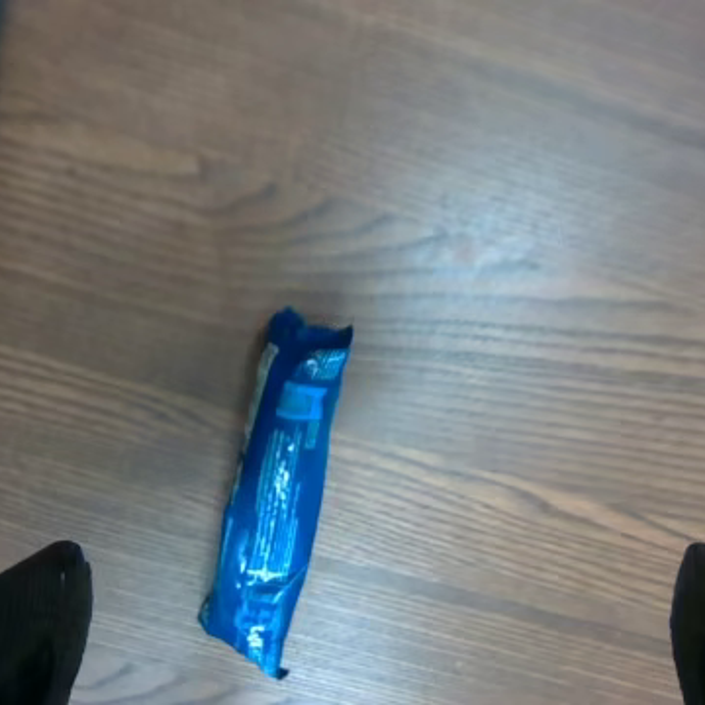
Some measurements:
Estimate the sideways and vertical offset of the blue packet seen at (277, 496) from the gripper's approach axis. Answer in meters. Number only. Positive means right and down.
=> (-0.047, 0.129)
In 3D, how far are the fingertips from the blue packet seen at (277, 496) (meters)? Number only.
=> 0.226
